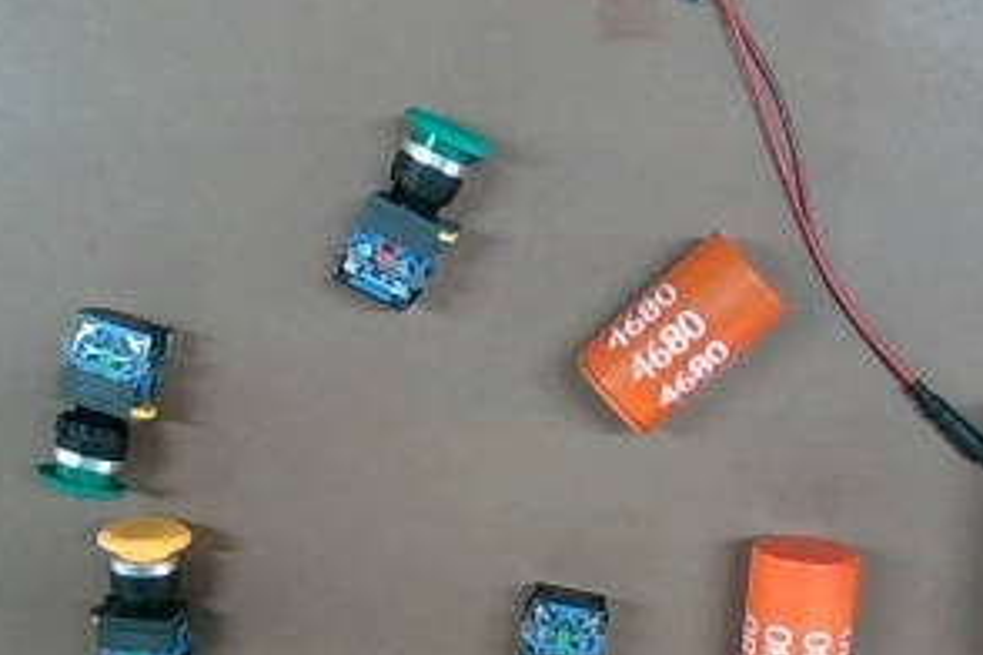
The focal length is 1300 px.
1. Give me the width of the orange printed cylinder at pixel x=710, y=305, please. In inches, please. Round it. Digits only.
2
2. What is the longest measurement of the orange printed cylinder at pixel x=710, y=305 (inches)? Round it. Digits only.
3
